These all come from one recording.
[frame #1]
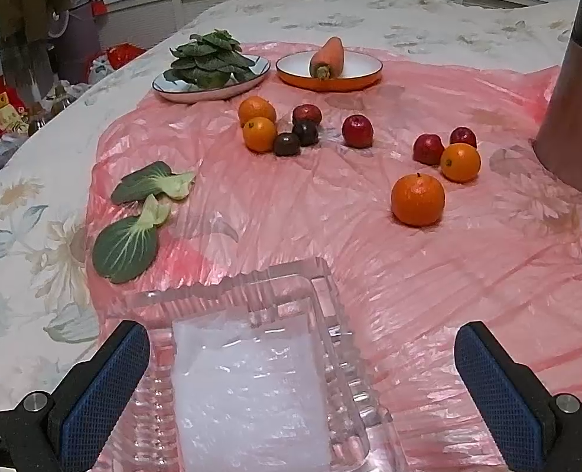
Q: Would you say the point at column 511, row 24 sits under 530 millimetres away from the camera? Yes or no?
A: No.
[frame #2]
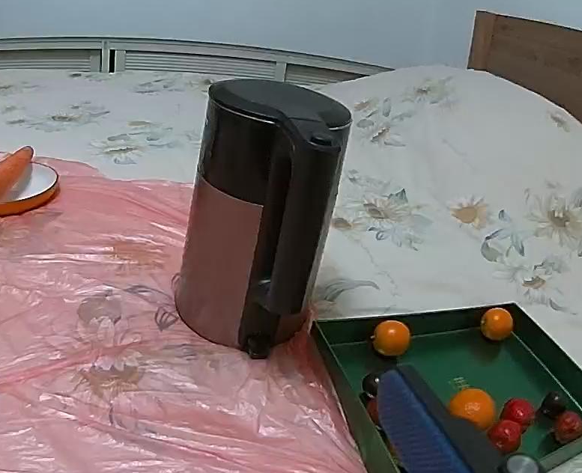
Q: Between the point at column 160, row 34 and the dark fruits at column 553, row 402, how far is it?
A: Best guess: 2038 millimetres.
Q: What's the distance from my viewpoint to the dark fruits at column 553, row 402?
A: Around 401 millimetres.
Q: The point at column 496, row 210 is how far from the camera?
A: I'd estimate 803 millimetres.
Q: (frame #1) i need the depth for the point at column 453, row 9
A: It's about 1062 millimetres away.
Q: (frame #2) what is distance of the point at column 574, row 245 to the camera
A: Around 723 millimetres.
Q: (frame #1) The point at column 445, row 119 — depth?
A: Estimated at 409 millimetres.
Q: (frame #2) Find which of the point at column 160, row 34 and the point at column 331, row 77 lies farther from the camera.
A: The more distant is the point at column 331, row 77.
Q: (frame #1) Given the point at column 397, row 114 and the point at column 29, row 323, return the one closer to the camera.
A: That would be the point at column 29, row 323.
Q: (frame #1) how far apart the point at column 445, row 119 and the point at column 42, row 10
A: Roughly 1754 millimetres in a straight line.
